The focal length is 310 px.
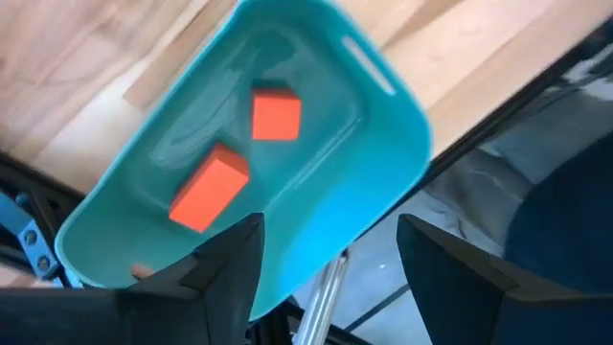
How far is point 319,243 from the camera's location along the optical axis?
233 mm

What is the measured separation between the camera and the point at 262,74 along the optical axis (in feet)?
0.72

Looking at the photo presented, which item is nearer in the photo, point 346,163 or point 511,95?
point 346,163

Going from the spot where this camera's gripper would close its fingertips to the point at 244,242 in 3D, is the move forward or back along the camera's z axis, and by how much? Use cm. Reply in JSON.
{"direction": "back", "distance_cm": 2.9}

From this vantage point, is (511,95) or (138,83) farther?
(511,95)

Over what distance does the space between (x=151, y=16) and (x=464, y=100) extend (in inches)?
9.94

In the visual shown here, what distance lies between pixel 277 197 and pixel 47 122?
0.17 m

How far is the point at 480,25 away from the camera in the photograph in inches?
9.55

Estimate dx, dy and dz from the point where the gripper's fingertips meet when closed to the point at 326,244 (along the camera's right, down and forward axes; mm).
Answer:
(3, 32, 119)

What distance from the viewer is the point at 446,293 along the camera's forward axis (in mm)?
77

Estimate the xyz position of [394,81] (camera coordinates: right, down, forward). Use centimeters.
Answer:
(4.5, -4.9, 16.4)

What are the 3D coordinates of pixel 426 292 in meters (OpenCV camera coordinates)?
(0.033, 0.033, 0.086)

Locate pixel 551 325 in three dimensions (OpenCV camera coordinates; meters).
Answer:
(0.038, 0.024, 0.049)

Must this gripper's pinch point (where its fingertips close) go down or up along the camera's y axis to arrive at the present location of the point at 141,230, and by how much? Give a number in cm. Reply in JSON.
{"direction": "down", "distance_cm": 2.2}

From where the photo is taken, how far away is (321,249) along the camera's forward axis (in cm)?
22.9

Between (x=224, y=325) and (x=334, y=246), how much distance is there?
15.9cm

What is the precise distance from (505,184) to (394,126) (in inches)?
8.45

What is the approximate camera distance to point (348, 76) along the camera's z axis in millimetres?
225

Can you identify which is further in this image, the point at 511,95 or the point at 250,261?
the point at 511,95

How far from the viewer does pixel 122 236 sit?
0.21m

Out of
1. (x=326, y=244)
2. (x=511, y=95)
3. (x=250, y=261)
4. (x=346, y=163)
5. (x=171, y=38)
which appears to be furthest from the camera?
(x=511, y=95)

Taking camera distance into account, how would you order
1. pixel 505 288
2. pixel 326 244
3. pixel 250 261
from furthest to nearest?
pixel 326 244 > pixel 250 261 > pixel 505 288

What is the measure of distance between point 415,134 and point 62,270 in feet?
0.77

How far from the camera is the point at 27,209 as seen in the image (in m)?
0.20

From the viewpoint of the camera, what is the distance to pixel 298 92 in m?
0.23

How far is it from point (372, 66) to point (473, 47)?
4.96 inches

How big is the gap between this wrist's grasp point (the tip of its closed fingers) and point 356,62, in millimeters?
118
